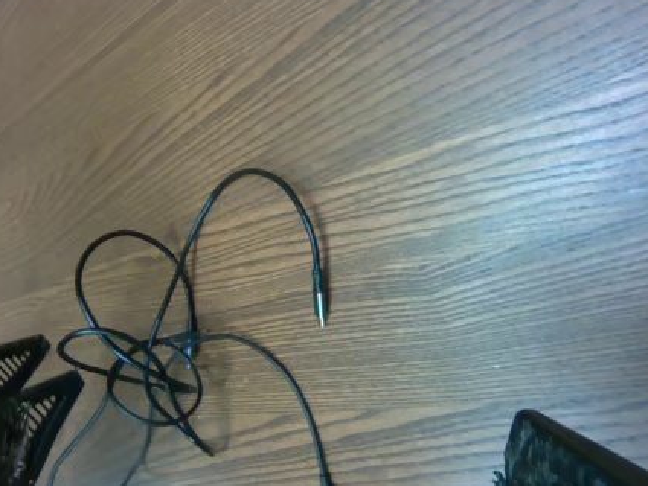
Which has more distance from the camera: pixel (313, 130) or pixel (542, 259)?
pixel (313, 130)
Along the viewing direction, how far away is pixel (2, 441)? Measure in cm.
approx. 7.9 centimetres
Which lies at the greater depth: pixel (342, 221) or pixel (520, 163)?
pixel (342, 221)
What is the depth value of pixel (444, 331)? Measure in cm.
approx. 32.4 centimetres
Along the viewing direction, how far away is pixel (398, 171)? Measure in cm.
approx. 33.5 centimetres
